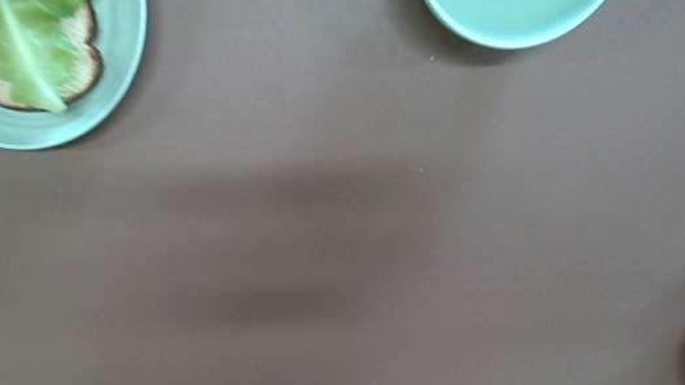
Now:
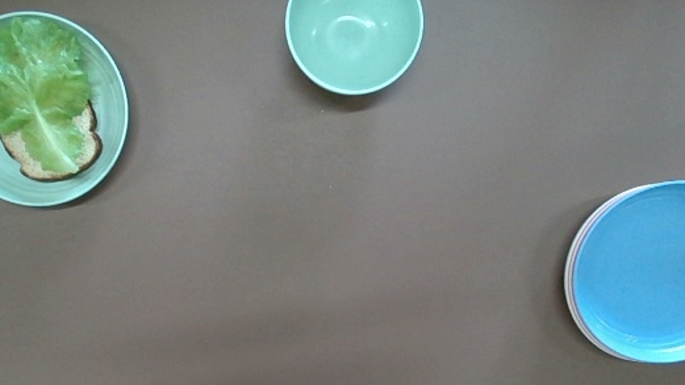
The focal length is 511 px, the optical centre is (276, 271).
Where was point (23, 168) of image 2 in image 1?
out of view
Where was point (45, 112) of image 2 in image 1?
[17, 6]
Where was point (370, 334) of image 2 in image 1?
[434, 365]
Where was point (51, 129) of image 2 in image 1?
[26, 36]
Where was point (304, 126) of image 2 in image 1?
[401, 78]
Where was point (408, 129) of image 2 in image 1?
[549, 102]
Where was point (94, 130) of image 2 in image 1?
[92, 43]
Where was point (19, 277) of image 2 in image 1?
out of view
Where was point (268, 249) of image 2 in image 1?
[322, 243]
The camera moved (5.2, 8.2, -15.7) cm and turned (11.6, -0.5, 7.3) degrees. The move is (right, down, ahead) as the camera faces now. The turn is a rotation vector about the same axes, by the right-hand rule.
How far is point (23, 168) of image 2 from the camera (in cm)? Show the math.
Same point in image 1: out of view, so can't triangulate
Depth by eye ≈ 54.5 cm
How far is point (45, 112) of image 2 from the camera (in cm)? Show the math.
Same point in image 1: (17, 6)
Lens distortion: small
With the camera's turn undone = (17, 6) rotated by (-11.6, 0.5, -7.3) degrees = (18, 158)
Shift in y = 158 - 112 = 46 px
Pixels from centre = 158 - 271 = -113 px
Depth = (focal length * move down - pixels from centre * move ahead) / shift = (511 * 8.2 - (-113) * (-15.7)) / 46 = (4190.2 - 1774.1) / 46 = 2416.1 / 46 = 52.5 cm
